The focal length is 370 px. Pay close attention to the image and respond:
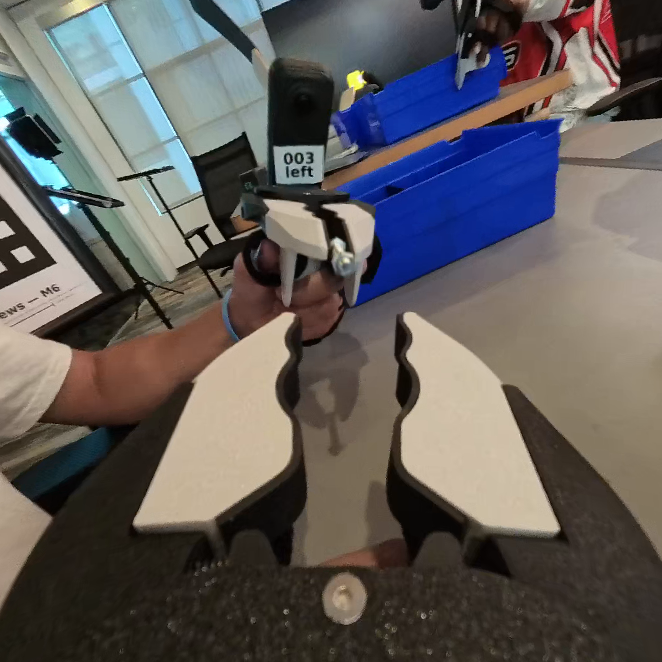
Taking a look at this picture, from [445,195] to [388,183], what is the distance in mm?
200

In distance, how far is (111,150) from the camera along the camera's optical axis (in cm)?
445.9

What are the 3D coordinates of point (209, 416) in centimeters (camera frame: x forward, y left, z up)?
(8.4, 2.7, -1.9)

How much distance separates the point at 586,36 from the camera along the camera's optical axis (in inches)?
41.40

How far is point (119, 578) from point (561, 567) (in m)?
0.067

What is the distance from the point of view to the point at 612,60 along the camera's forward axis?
1.117 m

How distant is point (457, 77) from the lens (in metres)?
0.768

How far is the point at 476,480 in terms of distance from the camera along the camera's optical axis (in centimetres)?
6.7

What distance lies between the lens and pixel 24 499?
34.7 centimetres

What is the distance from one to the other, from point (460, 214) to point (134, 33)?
5.292m

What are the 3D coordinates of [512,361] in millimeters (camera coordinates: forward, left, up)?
(261, -133, -23)

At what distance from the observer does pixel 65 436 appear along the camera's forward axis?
212.1 centimetres

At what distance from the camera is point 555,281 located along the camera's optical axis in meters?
0.323

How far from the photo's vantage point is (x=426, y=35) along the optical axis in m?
3.385

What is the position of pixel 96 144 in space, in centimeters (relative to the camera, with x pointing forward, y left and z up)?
(438.0, 262.5, 209.6)

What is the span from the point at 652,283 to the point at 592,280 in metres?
0.041

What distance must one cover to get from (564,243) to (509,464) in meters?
0.384
